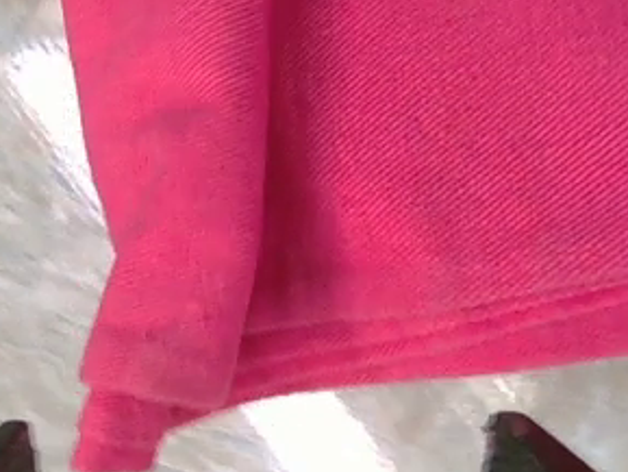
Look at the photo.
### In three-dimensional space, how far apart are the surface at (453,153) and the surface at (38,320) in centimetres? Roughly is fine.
The real-world distance between the surface at (453,153) and the surface at (38,320) is approximately 14 cm.

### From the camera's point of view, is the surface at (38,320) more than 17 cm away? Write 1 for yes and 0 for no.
1

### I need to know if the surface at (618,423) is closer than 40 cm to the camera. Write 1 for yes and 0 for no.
1

